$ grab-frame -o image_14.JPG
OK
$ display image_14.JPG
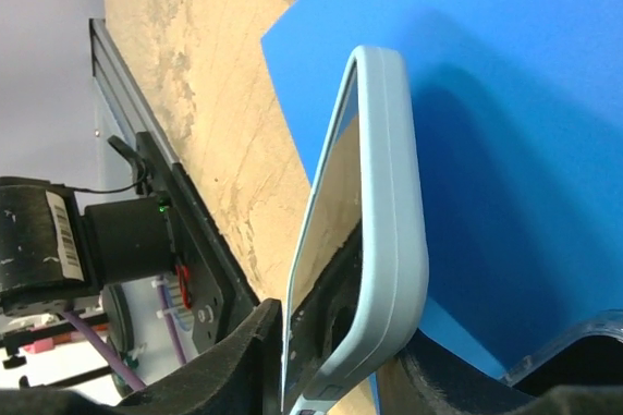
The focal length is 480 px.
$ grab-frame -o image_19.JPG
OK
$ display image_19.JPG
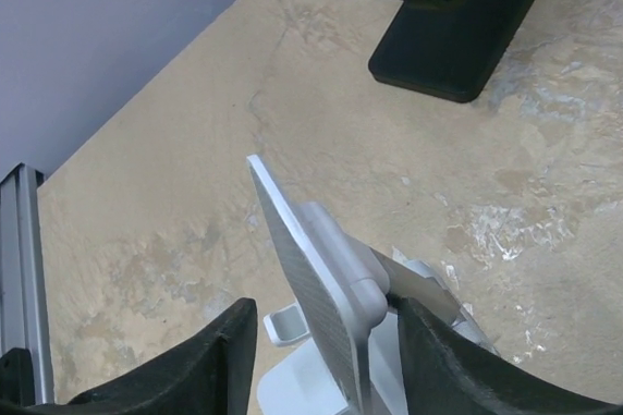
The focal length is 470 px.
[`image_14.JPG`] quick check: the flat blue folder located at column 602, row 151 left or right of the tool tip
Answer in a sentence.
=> For alignment with the flat blue folder located at column 602, row 151, the direction of travel is right.
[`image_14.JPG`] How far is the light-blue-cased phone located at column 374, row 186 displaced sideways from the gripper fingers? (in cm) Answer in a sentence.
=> Relative to the jaws, the side-to-side position of the light-blue-cased phone located at column 374, row 186 is 1.0cm right.
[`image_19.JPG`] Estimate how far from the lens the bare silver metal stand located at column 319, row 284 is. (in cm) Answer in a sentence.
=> The range from the camera to the bare silver metal stand located at column 319, row 284 is 10.9cm.
